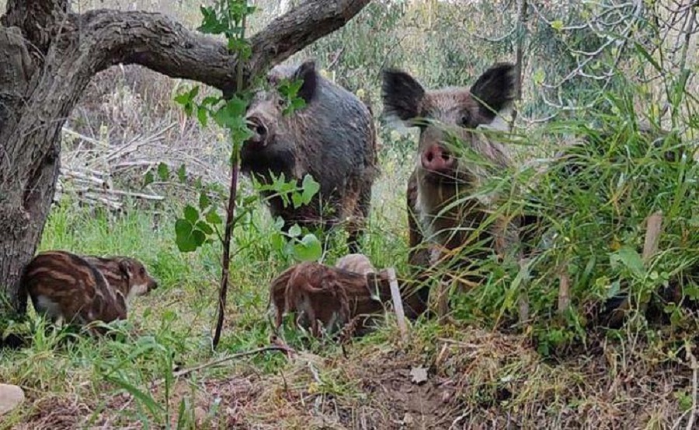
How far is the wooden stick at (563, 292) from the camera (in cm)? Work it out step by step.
Endpoints: (564, 266), (563, 312)
Physical size ≈ 16.8 cm
Size in the image = sqrt((564 - 563)^2 + (312 - 266)^2) = 46 px
Focal length ≈ 940 px
Depth = focal length * physical size / size in the image = 940 * 16.8 / 46 = 343.3 cm
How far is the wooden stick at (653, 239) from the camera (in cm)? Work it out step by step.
Endpoints: (655, 211), (648, 262)
Physical size ≈ 18.2 cm
Size in the image = sqrt((655 - 648)^2 + (262 - 211)^2) = 51 px
Depth = focal length * physical size / size in the image = 940 * 18.2 / 51 = 335.5 cm
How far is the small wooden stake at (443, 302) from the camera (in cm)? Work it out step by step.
Endpoints: (442, 281), (443, 324)
Physical size ≈ 17.6 cm
Size in the image = sqrt((443 - 442)^2 + (324 - 281)^2) = 43 px
Depth = focal length * physical size / size in the image = 940 * 17.6 / 43 = 384.7 cm
